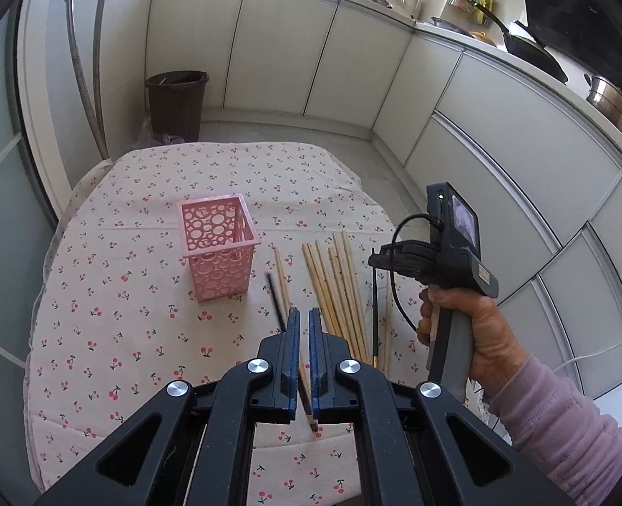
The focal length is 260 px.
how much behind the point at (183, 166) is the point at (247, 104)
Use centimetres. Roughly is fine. Approximately 63 centimetres.
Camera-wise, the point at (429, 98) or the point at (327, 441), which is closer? I'd say the point at (327, 441).
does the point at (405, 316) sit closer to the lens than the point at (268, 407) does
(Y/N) N
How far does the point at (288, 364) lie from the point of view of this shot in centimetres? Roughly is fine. About 8 centimetres.
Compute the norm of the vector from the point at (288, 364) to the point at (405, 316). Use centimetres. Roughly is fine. It's about 32 centimetres.
